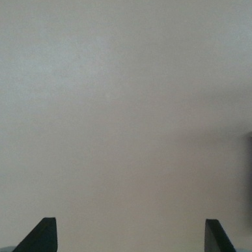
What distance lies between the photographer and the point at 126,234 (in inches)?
26.07

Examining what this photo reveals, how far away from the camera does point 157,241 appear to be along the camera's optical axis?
25.87 inches

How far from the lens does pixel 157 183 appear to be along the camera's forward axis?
0.63 m

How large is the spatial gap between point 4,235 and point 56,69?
47.3 cm

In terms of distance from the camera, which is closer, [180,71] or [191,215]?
[180,71]

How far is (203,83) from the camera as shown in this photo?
1.886 ft

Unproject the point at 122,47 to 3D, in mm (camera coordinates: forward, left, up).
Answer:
(579, 8, 175)

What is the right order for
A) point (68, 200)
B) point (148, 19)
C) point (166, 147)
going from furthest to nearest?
point (68, 200) > point (166, 147) > point (148, 19)

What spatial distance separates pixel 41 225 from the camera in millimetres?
141

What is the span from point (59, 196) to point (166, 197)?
0.28 meters

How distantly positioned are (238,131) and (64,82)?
1.397 ft

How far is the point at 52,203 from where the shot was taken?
66.6 cm

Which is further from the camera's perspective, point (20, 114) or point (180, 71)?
point (20, 114)

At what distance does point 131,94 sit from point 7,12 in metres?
0.33

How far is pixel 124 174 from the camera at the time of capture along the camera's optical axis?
2.072ft

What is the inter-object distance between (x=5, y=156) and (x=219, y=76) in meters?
0.56

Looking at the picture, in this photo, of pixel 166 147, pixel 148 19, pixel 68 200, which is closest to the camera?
pixel 148 19

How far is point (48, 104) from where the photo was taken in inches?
24.37

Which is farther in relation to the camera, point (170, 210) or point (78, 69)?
point (170, 210)

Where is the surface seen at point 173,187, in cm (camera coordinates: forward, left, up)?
(62.5, -11.9, -15.7)

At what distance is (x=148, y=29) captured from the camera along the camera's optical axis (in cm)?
56.7

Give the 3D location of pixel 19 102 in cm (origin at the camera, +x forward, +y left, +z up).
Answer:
(62.6, 25.3, 5.5)

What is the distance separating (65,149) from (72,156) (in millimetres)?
23
